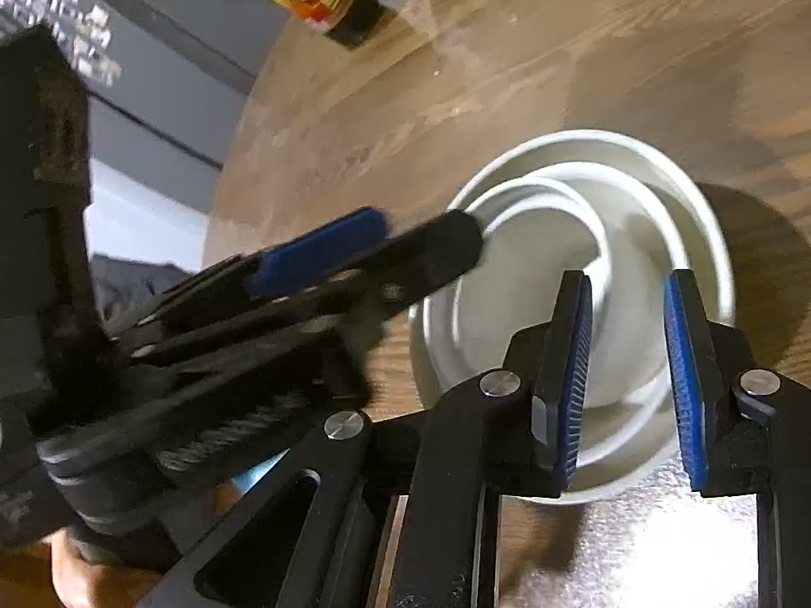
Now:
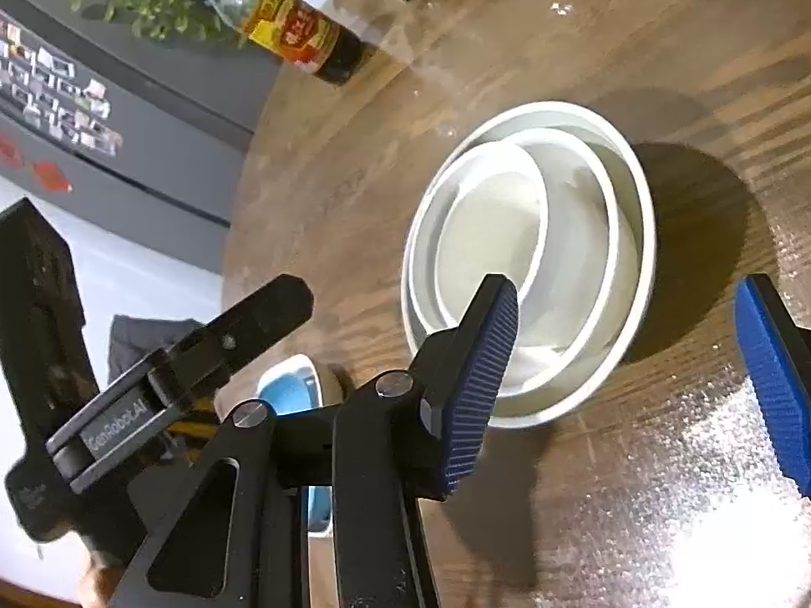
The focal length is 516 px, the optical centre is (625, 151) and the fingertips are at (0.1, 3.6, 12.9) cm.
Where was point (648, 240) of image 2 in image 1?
[725, 302]
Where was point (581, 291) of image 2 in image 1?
[639, 350]
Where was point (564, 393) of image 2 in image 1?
[613, 473]
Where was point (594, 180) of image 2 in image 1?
[655, 230]
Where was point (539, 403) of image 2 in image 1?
[583, 477]
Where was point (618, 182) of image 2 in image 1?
[684, 235]
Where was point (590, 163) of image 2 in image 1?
[652, 211]
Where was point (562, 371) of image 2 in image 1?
[621, 446]
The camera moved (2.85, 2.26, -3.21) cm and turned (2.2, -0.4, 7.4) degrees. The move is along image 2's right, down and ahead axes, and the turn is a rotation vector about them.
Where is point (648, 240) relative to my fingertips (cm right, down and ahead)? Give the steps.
In image 1: (725, 302)
Lens distortion: small
With the camera's turn undone = (725, 302) rotated by (-2.2, 0.4, -7.4) degrees = (750, 309)
Disparity in x = 750 − 648 = 102 px
Pixels from centre = 750 − 625 = 125 px
Depth = (focal length × move right − pixels from centre × move ahead) ÷ disparity = (516 × 2.85 − 125 × (-3.21)) ÷ 102 = (1470.6 − (-401.25)) ÷ 102 = 1871.85 ÷ 102 = 18.4 cm
Right of the camera = (x − centre x) × depth ÷ focal length = (648 − 625) × 18.4 ÷ 516 = 0.8 cm
Down from the camera = (y − centre y) × depth ÷ focal length = (240 − 151) × 18.4 ÷ 516 = 3.2 cm
From the fingertips = (right, down, depth) − fingertips = (0.8, 3.2, 18.4) − (0.1, 3.6, 12.9) = (0.7, -0.4, 5.5) cm
Between the fingers? no
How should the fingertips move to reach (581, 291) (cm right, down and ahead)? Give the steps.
In image 1: (639, 350)
Lens distortion: small
With the camera's turn undone = (639, 350) rotated by (-2.2, 0.4, -7.4) degrees = (670, 369)
Disparity in x = 670 − 581 = 89 px
Pixels from centre = 670 − 625 = 45 px
Depth = (focal length × move right − pixels from centre × move ahead) ÷ disparity = (516 × 2.85 − 45 × (-3.21)) ÷ 89 = (1470.6 − (-144.45)) ÷ 89 = 1615.05 ÷ 89 = 18.1 cm
Right of the camera ≈ -1.6 cm
Down from the camera ≈ 5.1 cm
From the fingertips = (right, down, depth) − fingertips = (-1.6, 5.1, 18.1) − (0.1, 3.6, 12.9) = (-1.7, 1.5, 5.2) cm
Between the fingers? no
